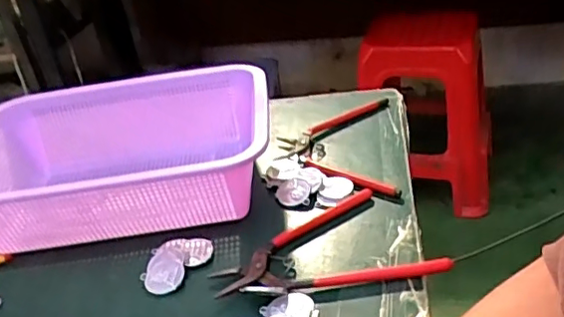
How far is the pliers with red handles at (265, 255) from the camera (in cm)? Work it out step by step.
Endpoints: (221, 290), (454, 264)
True size ≈ 18.0 cm
Size in the image = √((454 - 221)² + (290 - 264)²) = 234 px
Focal length ≈ 590 px
Depth = focal length · true size / size in the image = 590 · 18.0 / 234 = 45.4 cm
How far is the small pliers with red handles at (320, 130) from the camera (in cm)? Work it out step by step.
Endpoints: (277, 138), (400, 194)
True size ≈ 13.1 cm
Size in the image = √((400 - 277)² + (194 - 138)²) = 135 px
Depth = focal length · true size / size in the image = 590 · 13.1 / 135 = 57.3 cm
